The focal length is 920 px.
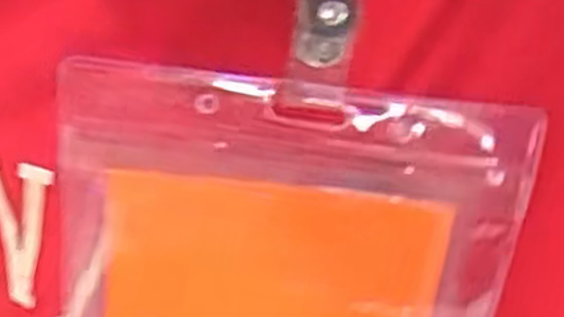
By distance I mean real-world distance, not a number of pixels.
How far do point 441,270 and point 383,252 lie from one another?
0.56 inches

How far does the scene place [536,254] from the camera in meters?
0.203

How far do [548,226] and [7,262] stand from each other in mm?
138

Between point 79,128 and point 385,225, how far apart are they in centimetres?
7.0

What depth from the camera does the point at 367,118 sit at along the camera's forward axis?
191 millimetres

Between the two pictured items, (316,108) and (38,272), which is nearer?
(316,108)

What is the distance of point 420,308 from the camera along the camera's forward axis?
21.5 cm

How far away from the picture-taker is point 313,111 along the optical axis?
0.191 meters

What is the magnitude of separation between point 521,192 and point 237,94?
0.211 feet

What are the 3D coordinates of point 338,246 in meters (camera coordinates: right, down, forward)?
(0.013, 0.020, 0.210)

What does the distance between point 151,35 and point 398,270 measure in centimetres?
7.7

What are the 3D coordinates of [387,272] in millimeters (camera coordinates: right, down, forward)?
(25, 26, 211)

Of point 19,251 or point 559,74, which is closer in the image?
point 559,74

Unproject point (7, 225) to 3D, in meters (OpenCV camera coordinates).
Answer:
(-0.069, 0.017, 0.233)

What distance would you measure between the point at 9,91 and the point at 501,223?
0.371ft

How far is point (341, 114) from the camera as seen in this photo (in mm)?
191

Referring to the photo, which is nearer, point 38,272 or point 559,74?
point 559,74

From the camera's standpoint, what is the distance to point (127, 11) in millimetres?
192

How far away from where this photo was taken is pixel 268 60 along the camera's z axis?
188 mm

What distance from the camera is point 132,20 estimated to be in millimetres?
193

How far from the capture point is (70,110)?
19.3 centimetres
